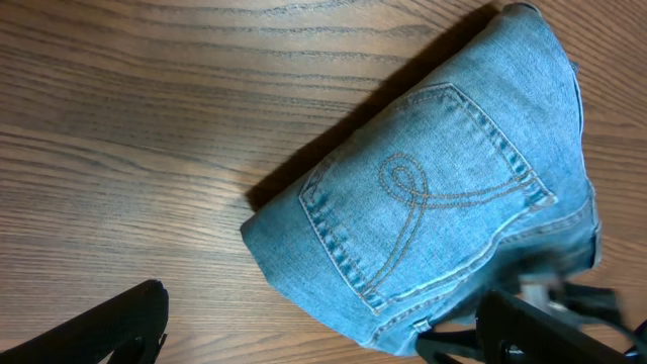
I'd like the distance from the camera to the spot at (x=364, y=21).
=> Approximately 19.5 centimeters.
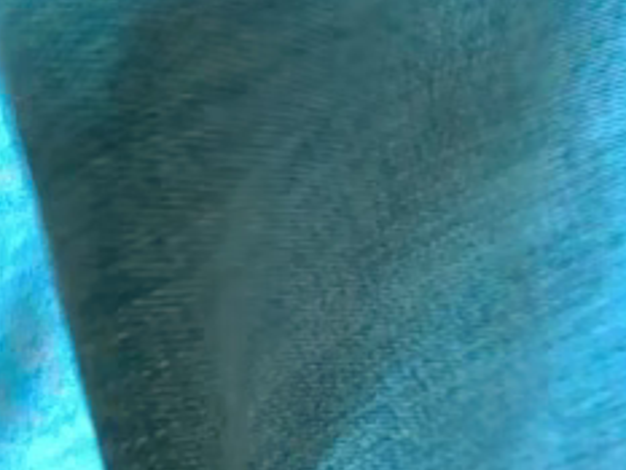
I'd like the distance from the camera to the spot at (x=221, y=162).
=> Approximately 20.2 centimeters.
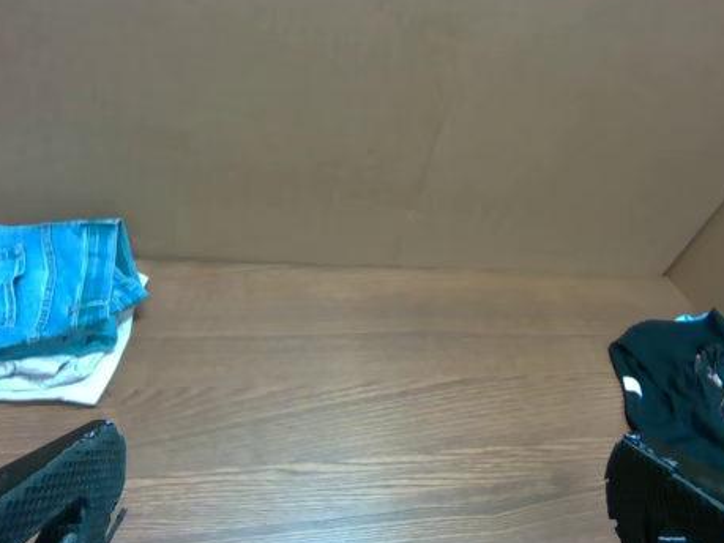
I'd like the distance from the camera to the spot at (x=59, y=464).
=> Approximately 7.7 centimeters.
